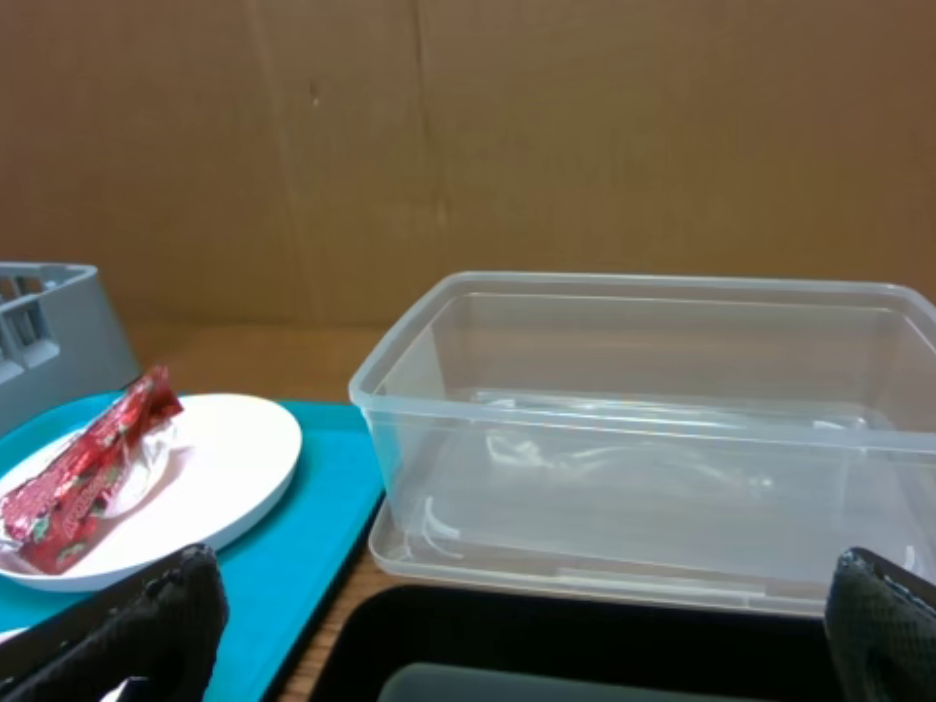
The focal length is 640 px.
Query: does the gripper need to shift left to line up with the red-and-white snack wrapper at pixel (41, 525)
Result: yes
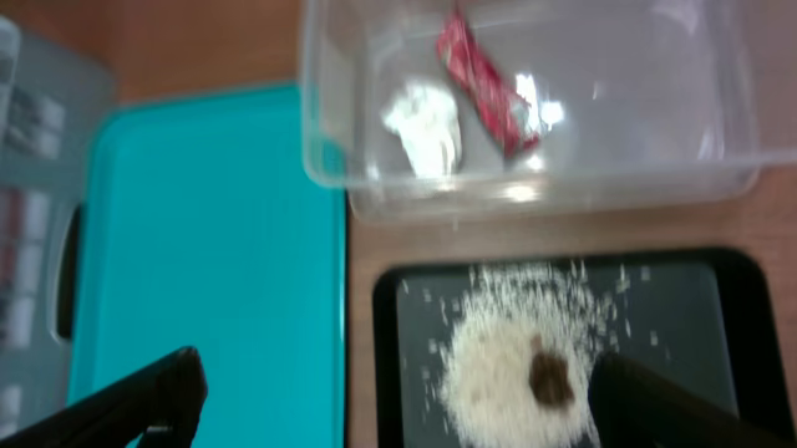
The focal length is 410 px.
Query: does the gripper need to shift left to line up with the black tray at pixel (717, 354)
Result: no
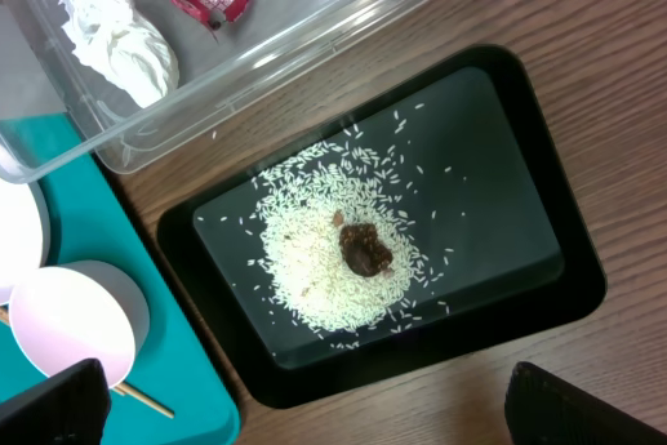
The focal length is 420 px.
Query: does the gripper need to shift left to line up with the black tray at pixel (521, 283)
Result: no
